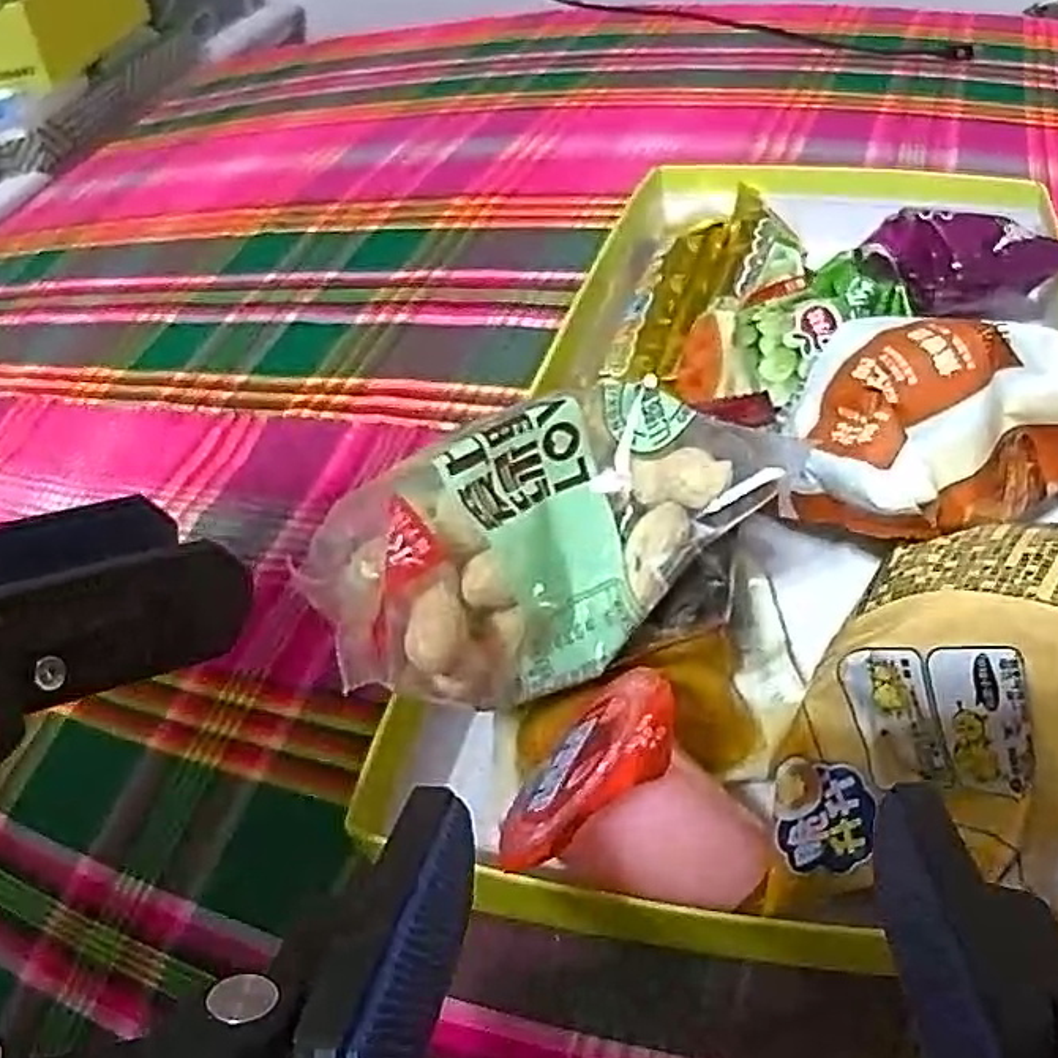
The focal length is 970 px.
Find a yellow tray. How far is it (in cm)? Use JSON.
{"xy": [419, 760], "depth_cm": 20.8}
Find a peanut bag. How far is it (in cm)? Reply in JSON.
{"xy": [513, 555], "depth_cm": 18.8}
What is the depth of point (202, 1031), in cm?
7.2
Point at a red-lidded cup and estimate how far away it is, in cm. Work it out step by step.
Pixel: (592, 768)
Endpoints: (625, 894), (669, 684)
Size in the image = sqrt((669 - 625)^2 + (894 - 684)^2) = 215 px
Physical size: about 3.9 cm
Distance = focal length * physical size / size in the image = 970 * 3.9 / 215 = 17.6 cm
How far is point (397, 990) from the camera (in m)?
0.084
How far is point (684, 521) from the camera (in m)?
0.200
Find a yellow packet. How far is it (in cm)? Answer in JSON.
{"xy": [1003, 728], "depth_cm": 15.6}
